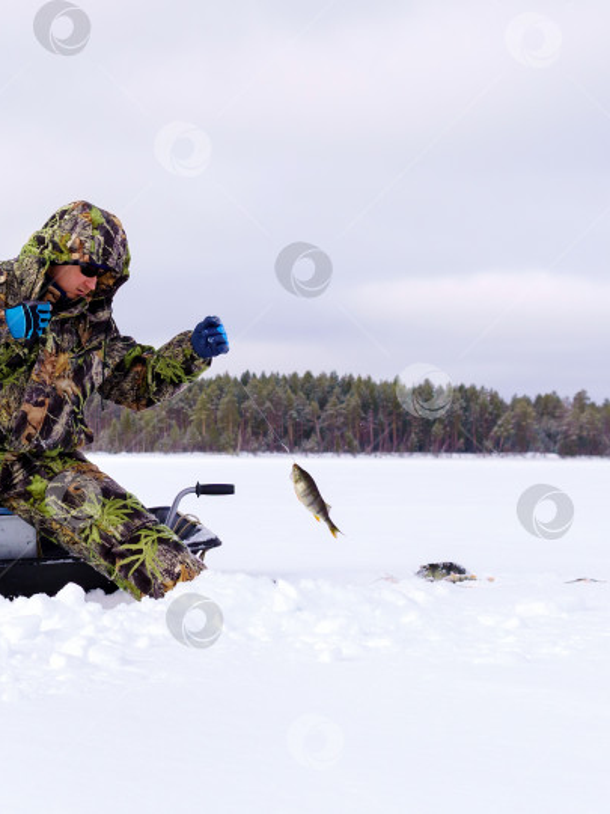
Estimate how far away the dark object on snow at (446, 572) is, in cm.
563.5
